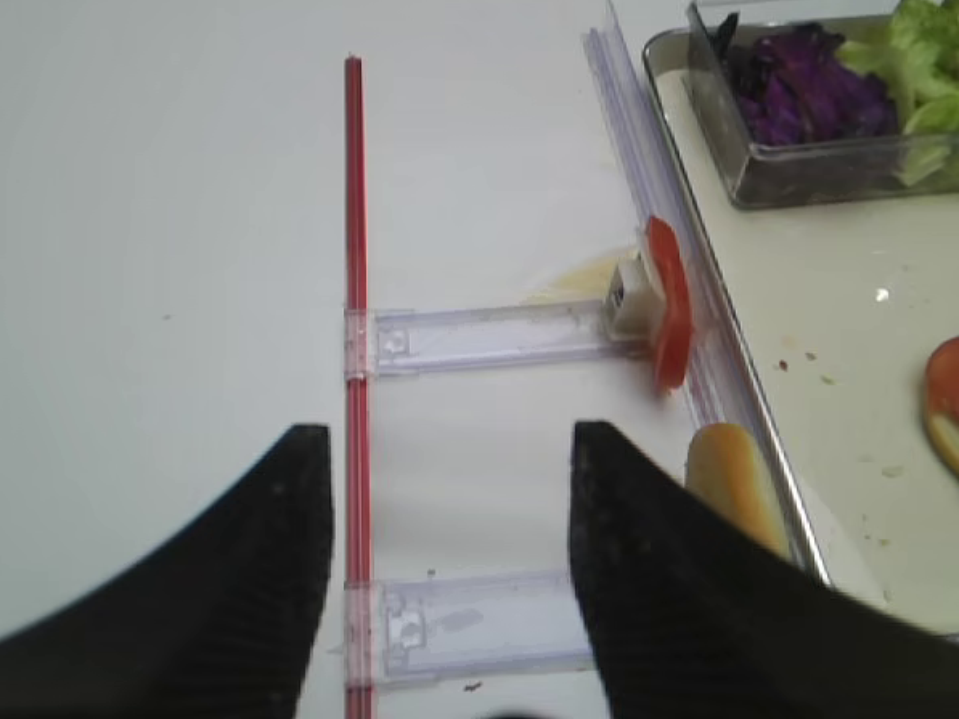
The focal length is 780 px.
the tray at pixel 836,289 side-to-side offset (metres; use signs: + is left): -0.20
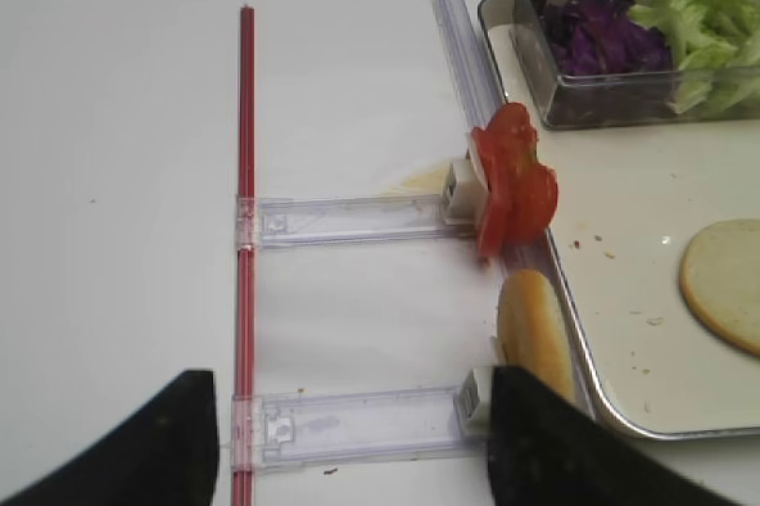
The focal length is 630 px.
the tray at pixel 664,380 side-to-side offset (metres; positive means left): -0.17
